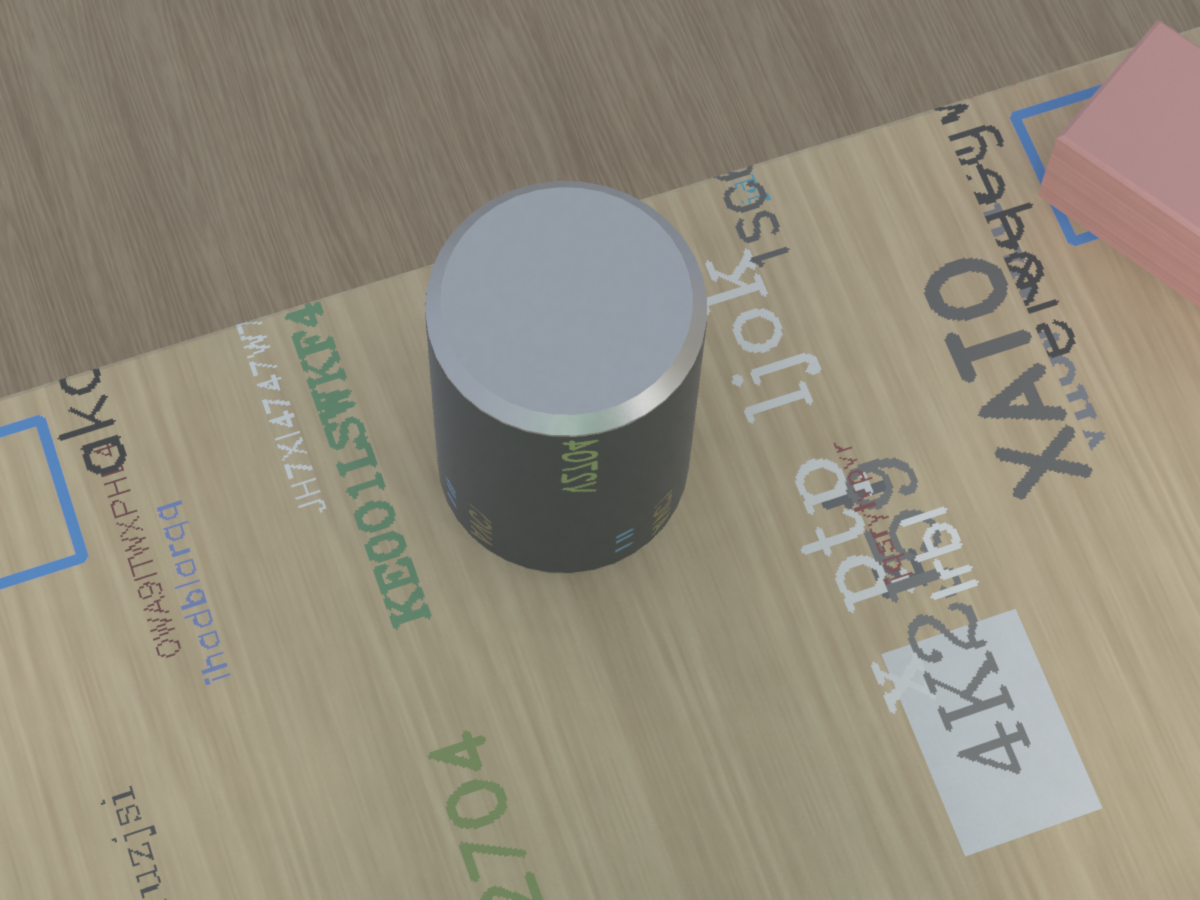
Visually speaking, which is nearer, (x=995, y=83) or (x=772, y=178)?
(x=772, y=178)

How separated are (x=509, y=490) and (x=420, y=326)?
0.102 metres

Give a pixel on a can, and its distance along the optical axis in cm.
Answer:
[564, 373], 76.3 cm

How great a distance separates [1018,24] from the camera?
1.885 metres

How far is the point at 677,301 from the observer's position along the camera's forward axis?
77.2 centimetres

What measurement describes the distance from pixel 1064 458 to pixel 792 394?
0.083m

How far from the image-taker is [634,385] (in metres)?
0.762

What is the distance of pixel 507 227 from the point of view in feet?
2.556

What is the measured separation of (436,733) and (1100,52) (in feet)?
3.775

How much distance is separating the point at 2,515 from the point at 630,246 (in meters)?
0.214

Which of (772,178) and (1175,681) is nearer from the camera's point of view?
(1175,681)

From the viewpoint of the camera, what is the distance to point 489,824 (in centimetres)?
82.9

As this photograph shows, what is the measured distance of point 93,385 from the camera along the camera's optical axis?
879 mm

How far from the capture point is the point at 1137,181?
0.868 m

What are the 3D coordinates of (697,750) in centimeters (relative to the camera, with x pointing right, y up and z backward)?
(2.8, -8.5, -83.9)

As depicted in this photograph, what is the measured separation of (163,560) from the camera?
858mm

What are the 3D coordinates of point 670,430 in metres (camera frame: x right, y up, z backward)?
(0.019, 0.005, -0.791)

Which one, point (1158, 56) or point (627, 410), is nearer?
point (627, 410)
